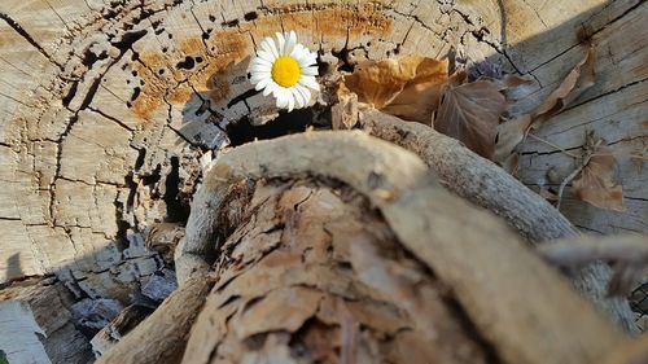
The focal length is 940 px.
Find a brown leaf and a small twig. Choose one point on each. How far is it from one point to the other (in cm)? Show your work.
Brown leaf: pixel (401, 86), depth ~ 49.4 cm
Small twig: pixel (576, 172), depth ~ 50.0 cm
Gap across the image ~ 10.4 cm
Depth gap = 50.0 - 49.4 = 0.6 cm
Distance = sqrt(gap across the image**2 + depth gap**2) = sqrt(10.4**2 + 0.6**2) = 10.4 cm
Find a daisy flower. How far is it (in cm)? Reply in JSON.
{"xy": [285, 70], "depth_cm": 48.3}
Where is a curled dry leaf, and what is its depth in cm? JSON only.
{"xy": [544, 108], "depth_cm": 49.8}
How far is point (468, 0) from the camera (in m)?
0.492
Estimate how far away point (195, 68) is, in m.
0.483
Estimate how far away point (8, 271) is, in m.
0.488
